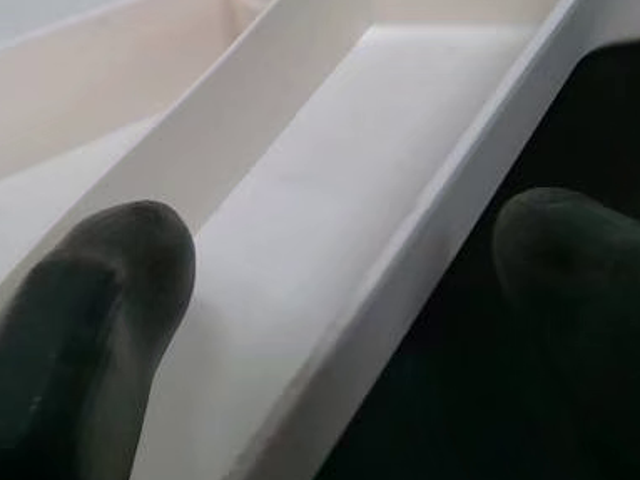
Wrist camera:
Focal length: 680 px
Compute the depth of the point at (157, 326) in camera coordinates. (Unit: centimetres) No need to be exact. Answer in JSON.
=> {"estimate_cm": 8}
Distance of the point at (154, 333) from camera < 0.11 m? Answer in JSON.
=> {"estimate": true}
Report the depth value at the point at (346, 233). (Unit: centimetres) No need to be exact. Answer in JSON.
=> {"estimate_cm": 14}
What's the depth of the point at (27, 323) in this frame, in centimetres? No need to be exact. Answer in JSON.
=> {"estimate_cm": 6}
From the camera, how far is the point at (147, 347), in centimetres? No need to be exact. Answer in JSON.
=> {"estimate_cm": 8}
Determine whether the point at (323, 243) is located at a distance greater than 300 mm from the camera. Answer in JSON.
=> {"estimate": false}
